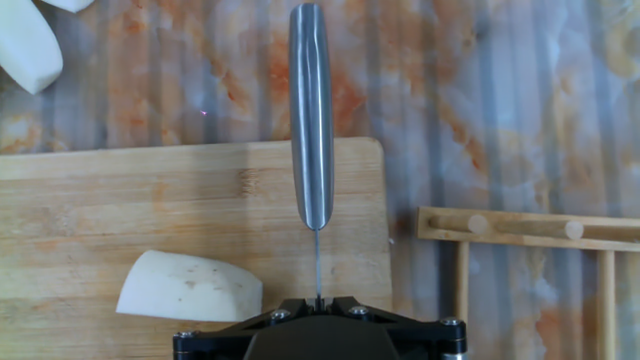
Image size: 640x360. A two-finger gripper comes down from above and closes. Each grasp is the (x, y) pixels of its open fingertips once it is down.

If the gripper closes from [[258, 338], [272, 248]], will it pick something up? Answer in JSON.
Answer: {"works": false, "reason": "slips"}

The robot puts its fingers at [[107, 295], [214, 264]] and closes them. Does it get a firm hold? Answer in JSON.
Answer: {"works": false, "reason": "slips"}

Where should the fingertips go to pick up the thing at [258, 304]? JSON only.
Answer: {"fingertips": [[194, 331], [207, 240]]}

